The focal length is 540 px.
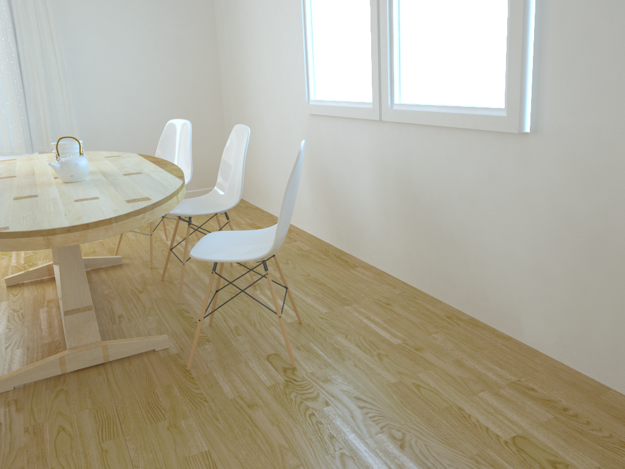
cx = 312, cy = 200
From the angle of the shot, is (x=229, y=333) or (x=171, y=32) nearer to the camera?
(x=229, y=333)

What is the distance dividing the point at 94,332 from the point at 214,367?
542 millimetres

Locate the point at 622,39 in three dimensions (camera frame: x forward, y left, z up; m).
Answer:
(1.74, -1.00, 0.52)

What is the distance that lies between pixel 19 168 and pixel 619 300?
299 cm

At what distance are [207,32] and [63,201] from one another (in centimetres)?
347

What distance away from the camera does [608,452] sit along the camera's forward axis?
64.7 inches

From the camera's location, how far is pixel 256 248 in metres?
2.32

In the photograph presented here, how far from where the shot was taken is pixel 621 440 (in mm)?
1695

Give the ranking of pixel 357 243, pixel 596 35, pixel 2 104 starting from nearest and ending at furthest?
pixel 596 35 < pixel 357 243 < pixel 2 104

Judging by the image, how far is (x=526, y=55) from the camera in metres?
2.05

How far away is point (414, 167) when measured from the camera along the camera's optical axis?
9.19ft

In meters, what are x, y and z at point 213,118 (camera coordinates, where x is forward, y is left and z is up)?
(5.37, 0.98, 0.82)

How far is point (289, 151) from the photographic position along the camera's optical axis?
414 cm

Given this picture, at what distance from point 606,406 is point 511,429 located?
374mm

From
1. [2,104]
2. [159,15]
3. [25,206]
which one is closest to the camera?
[25,206]

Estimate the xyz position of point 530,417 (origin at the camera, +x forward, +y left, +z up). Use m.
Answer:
(1.83, -0.74, -0.73)

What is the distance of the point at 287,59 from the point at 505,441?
2.97 m

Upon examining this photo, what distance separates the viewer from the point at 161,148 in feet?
12.6

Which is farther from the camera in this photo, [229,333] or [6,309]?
[6,309]

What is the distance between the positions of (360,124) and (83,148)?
2881 millimetres

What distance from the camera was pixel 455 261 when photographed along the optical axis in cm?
263

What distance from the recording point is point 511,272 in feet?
7.59

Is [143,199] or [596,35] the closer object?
[596,35]
